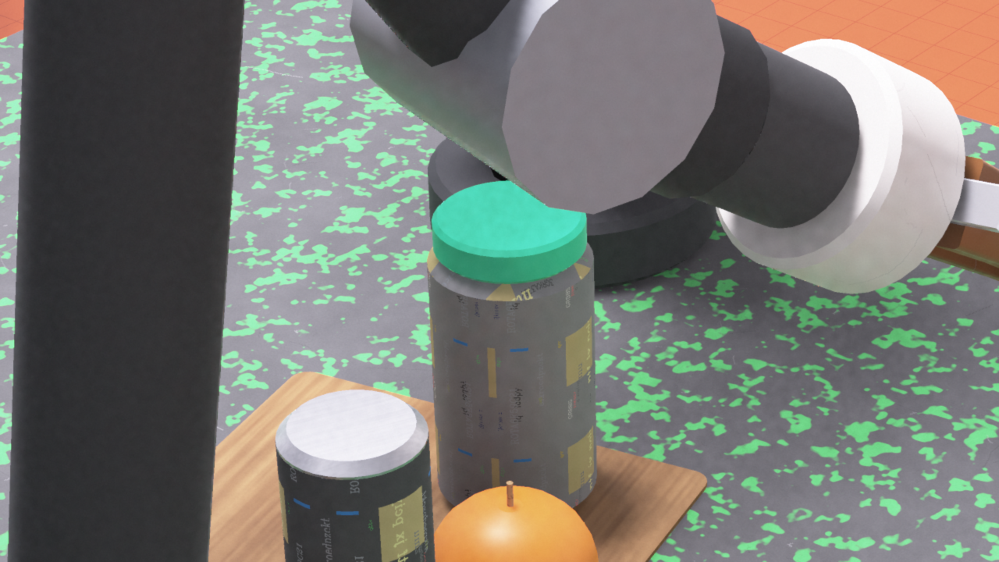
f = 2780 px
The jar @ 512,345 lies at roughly 1085 mm from the camera.
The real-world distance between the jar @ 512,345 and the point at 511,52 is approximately 377 mm.
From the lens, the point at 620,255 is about 1293 mm away.
